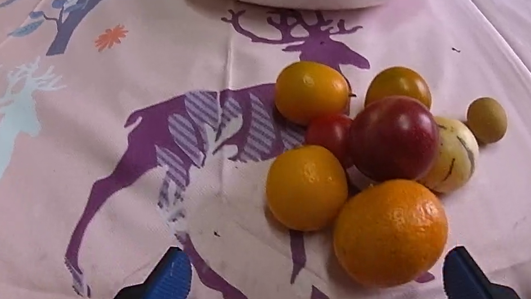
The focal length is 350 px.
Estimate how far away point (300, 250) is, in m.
0.154
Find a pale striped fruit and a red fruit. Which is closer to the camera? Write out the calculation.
Pale striped fruit: at (454, 155), depth ≈ 15.8 cm
Red fruit: at (395, 138), depth ≈ 13.6 cm
Depths: 13.6 < 15.8
Closer to the camera: red fruit
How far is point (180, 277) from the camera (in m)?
0.106
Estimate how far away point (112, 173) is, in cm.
16.8
